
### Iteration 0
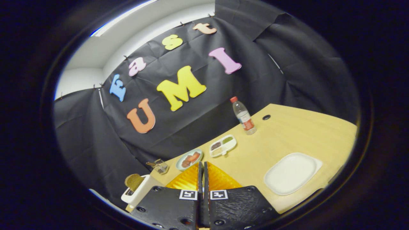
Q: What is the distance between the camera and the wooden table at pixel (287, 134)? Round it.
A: 0.31 metres

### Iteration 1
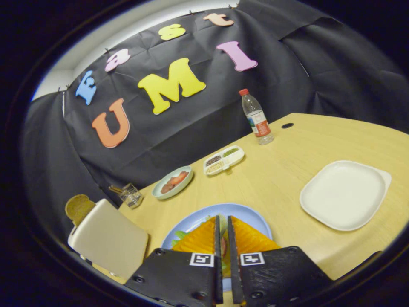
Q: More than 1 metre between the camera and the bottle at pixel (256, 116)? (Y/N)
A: N
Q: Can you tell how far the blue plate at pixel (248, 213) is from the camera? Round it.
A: 0.19 metres

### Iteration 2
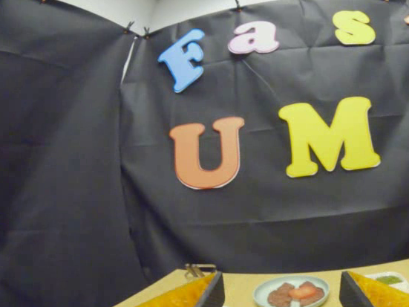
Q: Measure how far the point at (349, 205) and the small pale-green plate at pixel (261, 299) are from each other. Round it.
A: 0.50 metres
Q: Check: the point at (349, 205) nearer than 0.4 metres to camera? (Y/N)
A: N

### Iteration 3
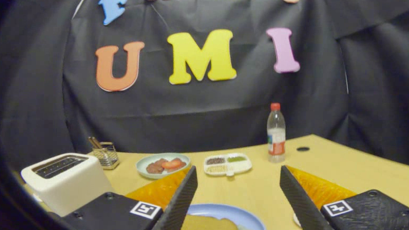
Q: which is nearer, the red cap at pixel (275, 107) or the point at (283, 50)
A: the red cap at pixel (275, 107)
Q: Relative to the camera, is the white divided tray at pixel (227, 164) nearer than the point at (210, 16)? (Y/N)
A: Y

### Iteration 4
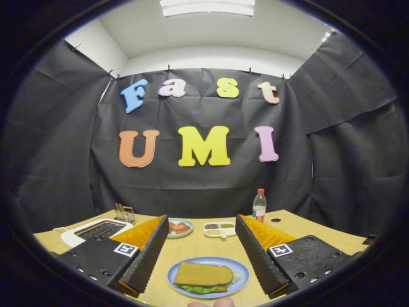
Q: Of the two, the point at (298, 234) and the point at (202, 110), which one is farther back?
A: the point at (202, 110)
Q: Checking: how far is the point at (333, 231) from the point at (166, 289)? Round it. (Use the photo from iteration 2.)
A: 0.65 metres
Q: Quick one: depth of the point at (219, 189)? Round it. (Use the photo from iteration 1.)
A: 0.36 metres
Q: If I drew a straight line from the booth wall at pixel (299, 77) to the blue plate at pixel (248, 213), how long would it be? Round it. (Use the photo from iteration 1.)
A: 1.03 metres
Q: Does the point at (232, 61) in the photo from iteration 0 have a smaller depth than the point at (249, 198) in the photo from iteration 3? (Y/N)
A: N
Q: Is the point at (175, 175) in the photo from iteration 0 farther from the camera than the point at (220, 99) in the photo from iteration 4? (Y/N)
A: N
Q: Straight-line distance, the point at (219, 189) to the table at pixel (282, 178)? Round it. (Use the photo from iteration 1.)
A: 0.17 metres
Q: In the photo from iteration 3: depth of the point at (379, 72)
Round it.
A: 0.50 metres
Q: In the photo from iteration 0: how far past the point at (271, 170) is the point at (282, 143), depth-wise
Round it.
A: 0.08 metres
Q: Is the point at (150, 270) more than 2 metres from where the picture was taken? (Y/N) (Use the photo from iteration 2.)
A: N
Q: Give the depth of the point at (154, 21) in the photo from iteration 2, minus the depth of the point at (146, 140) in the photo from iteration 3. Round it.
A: 0.41 metres
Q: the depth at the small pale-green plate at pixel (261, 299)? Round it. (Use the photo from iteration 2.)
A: 0.51 metres
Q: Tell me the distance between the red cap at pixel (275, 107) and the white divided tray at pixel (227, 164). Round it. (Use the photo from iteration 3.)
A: 0.28 metres
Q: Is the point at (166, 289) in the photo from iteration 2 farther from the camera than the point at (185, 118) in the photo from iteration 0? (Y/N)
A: N
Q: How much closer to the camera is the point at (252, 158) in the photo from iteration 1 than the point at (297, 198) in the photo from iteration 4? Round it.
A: 0.45 metres
